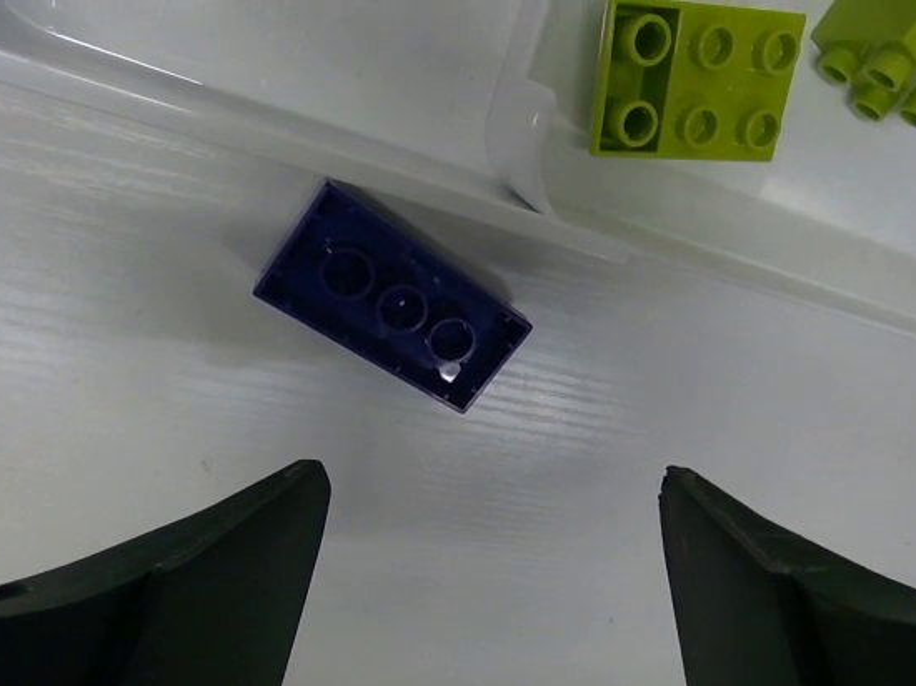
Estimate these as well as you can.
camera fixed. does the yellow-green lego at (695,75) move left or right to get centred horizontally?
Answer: Left
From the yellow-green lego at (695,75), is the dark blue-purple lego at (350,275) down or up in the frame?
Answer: Down
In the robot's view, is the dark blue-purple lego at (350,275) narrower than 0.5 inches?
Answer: No
